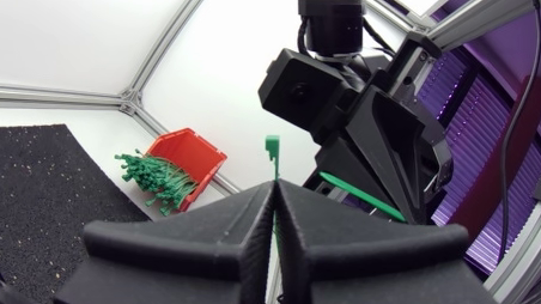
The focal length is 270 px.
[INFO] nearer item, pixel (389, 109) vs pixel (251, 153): Pixel (389, 109).
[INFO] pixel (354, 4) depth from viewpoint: 206 mm.
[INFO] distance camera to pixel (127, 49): 716 mm.
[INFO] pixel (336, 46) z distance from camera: 229 mm.
